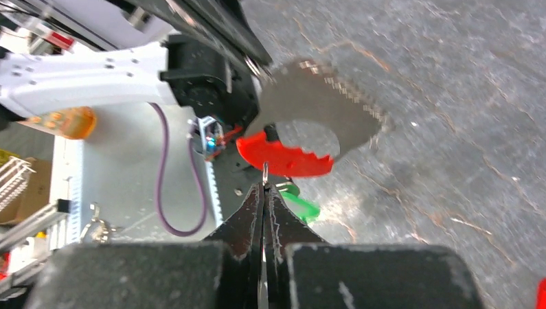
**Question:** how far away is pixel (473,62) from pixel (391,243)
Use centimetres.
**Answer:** 21.6 centimetres.

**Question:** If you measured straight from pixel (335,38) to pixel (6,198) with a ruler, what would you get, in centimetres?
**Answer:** 268.0 centimetres.

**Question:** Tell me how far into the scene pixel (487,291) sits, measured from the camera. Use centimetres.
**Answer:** 26.5 centimetres.

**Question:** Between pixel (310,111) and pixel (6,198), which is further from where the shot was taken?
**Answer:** Pixel (6,198).

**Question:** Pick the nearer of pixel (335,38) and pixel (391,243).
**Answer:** Pixel (391,243).

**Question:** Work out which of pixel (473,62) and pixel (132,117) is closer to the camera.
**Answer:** Pixel (473,62).

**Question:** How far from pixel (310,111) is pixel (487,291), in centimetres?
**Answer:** 23.7 centimetres.

